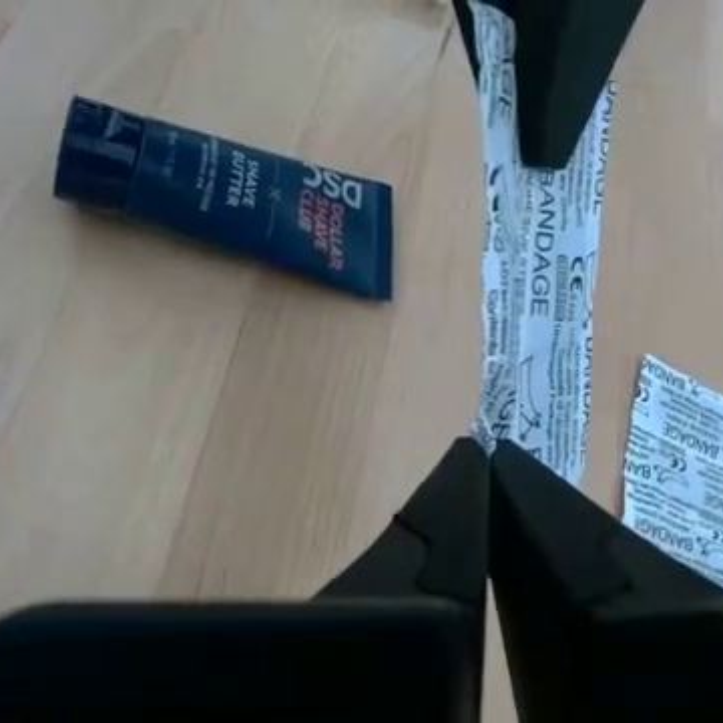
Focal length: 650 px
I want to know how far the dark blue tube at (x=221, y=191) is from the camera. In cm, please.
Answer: roughly 18.7 cm
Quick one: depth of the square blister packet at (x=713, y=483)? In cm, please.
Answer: roughly 25.4 cm
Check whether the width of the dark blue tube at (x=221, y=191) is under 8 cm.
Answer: yes
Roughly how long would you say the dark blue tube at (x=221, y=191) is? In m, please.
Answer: roughly 0.102 m
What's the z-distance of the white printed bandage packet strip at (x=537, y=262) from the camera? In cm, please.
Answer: roughly 12.3 cm
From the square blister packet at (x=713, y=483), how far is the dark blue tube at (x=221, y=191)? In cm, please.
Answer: roughly 20.7 cm
